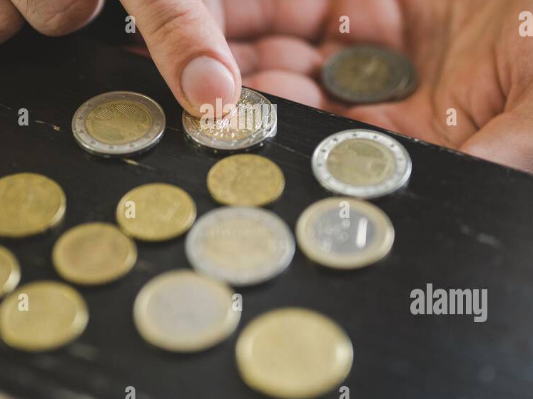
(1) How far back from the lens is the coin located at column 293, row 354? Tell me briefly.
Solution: It's about 23 centimetres away.
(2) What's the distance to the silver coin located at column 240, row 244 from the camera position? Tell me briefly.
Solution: Estimated at 25 centimetres.
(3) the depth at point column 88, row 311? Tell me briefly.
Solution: Point column 88, row 311 sits about 24 centimetres away.
